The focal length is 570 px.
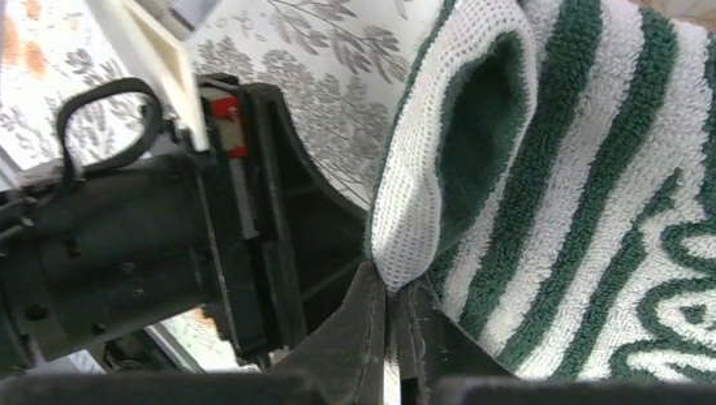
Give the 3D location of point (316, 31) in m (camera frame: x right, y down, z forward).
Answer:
(-0.020, -0.083, 0.278)

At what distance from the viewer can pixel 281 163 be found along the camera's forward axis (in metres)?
0.19

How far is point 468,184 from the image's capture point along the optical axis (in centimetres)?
13.6

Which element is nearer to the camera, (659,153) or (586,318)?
(659,153)

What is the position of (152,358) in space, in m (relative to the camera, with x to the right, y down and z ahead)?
(-0.155, 0.118, 0.438)

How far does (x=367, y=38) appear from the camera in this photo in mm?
262

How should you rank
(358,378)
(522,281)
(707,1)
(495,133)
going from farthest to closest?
(707,1) → (522,281) → (495,133) → (358,378)

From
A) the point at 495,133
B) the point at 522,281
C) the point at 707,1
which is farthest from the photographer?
the point at 707,1

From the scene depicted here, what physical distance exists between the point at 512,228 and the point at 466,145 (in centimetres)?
3.4

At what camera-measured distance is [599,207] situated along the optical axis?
14.7 centimetres

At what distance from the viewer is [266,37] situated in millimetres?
298

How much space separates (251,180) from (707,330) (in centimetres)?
14.4

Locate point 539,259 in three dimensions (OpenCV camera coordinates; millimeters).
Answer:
(51, 16, 156)

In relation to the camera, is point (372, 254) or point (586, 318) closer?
point (372, 254)

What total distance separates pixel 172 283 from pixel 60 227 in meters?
0.04

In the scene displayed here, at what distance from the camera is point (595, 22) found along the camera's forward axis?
13.1cm

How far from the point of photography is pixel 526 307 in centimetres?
16.2

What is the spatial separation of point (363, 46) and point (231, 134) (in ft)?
0.36

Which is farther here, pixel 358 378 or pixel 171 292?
pixel 171 292

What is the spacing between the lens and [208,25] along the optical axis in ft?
1.05

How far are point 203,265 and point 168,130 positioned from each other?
46 millimetres

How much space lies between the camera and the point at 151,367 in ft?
1.45

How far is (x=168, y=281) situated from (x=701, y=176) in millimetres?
162
